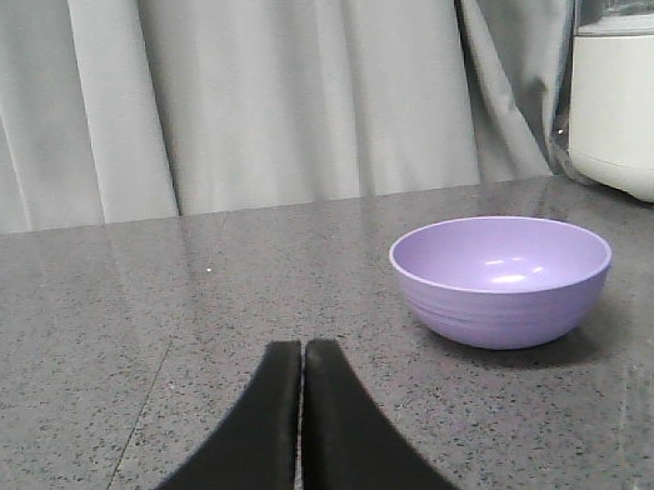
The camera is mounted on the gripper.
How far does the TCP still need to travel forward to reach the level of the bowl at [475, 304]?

21.6 centimeters ahead.

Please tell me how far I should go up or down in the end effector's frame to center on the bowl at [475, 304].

The gripper should go 9.9 centimeters down.

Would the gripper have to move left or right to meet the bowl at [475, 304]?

Right.

